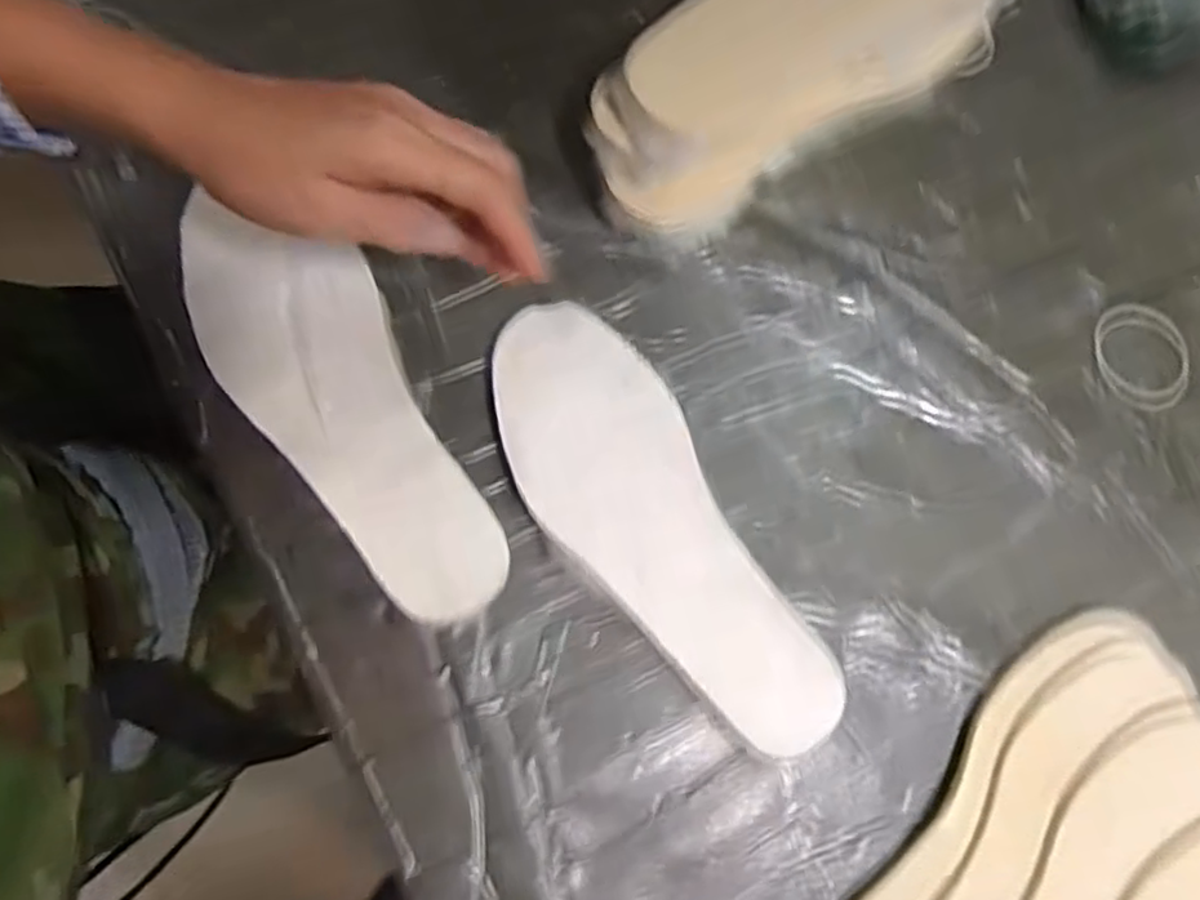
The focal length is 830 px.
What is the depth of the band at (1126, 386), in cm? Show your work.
Edge pixels: (1141, 303), (1141, 411)
Real size ≈ 6.0 cm
Size in the image = 411 − 303 = 108 px
Distance = focal length × real size / size in the image = 830 × 6.0 / 108 = 46.1 cm
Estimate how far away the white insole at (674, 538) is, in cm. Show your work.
Edge pixels: (521, 309), (795, 757)
Real size ≈ 26.5 cm
Size in the image = √((795 − 521)² + (757 − 309)²) = 525 px
Distance = focal length × real size / size in the image = 830 × 26.5 / 525 = 41.9 cm
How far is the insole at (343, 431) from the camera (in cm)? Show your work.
Edge pixels: (200, 188), (424, 622)
Real size ≈ 24.6 cm
Size in the image = √((424 − 200)² + (622 − 188)²) = 488 px
Distance = focal length × real size / size in the image = 830 × 24.6 / 488 = 41.8 cm
